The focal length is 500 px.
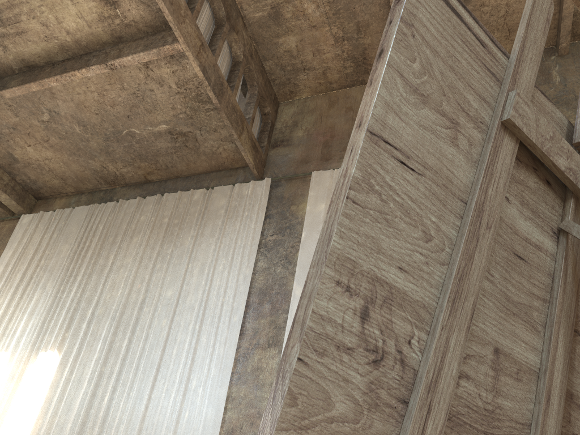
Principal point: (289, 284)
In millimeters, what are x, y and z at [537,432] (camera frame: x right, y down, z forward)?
(290, 173, 583)

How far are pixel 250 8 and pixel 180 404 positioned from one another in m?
8.59

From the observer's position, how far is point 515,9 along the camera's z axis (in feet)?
33.6

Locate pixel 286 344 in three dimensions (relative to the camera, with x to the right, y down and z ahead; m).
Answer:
(0.00, 0.05, 0.44)

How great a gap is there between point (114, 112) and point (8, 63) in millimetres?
2252

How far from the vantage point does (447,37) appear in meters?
0.57

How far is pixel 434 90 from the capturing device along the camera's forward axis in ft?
1.81

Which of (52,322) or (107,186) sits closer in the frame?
(52,322)

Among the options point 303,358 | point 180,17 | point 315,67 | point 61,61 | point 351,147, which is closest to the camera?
point 303,358

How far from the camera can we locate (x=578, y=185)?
0.67 m

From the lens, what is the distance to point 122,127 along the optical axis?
1160 cm

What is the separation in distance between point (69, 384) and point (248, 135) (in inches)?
258

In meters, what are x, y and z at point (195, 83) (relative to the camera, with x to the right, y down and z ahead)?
(-1.95, -4.14, 10.25)

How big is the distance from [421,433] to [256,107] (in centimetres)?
1199

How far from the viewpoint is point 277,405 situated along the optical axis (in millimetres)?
408

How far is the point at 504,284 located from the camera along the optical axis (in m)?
0.59

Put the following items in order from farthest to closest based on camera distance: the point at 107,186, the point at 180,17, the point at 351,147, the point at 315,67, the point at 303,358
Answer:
the point at 107,186 > the point at 315,67 > the point at 180,17 > the point at 351,147 > the point at 303,358

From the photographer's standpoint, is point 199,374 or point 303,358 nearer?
point 303,358

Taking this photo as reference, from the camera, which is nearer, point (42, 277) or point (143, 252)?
point (143, 252)

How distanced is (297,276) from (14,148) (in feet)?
28.0

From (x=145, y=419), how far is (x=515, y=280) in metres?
9.27

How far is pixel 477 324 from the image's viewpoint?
555mm

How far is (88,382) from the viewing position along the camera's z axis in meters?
9.96
